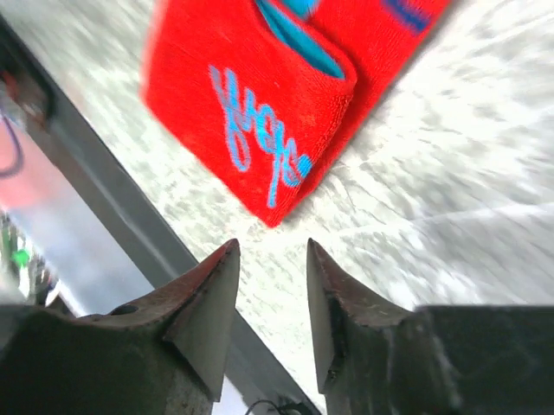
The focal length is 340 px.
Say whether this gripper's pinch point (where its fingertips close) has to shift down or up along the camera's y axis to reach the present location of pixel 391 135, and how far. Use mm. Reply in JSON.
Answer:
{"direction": "up", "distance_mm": 54}

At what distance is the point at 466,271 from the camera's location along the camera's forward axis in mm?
179

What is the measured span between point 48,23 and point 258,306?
32.6 centimetres

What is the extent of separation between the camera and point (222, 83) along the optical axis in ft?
0.650

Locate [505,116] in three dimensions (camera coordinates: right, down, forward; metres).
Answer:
(0.092, -0.037, 0.140)

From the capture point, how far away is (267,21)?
0.548 feet

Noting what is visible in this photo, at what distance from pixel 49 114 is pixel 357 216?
371 millimetres

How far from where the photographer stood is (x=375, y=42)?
14.7cm

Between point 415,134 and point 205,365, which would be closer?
point 205,365

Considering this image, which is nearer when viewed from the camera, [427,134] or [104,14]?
[427,134]

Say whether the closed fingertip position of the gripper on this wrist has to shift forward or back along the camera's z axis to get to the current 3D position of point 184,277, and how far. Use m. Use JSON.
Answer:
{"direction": "back", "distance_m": 0.048}

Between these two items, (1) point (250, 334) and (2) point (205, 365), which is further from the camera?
(1) point (250, 334)

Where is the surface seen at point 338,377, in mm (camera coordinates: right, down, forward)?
(10, 33, 64)

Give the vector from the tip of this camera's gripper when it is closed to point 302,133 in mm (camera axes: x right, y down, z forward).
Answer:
(15, -56, 27)

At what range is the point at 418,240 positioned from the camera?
188 millimetres

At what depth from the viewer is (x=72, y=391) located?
0.040 metres

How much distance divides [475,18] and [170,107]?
177 millimetres

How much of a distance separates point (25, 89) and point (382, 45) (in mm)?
406

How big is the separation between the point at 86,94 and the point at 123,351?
35.0 centimetres

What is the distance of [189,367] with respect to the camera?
7.3 cm

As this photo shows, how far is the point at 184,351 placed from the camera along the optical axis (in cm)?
7.0

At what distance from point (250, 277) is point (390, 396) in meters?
0.262

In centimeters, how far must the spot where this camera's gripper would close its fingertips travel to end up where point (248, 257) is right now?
14.1

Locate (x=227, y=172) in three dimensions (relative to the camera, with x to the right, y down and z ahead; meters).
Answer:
(-0.039, -0.023, 0.233)

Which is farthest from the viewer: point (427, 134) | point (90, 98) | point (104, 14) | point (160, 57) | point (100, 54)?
point (90, 98)

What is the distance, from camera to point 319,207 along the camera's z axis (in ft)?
0.718

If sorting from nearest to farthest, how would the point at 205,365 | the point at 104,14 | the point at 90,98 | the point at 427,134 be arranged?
the point at 205,365
the point at 427,134
the point at 104,14
the point at 90,98
